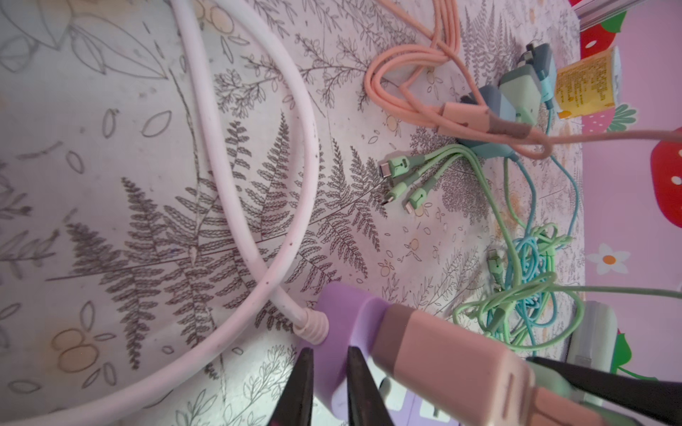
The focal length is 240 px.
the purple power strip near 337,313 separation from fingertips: 19 mm
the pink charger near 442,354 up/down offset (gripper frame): up 10 mm
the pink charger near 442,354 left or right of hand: right
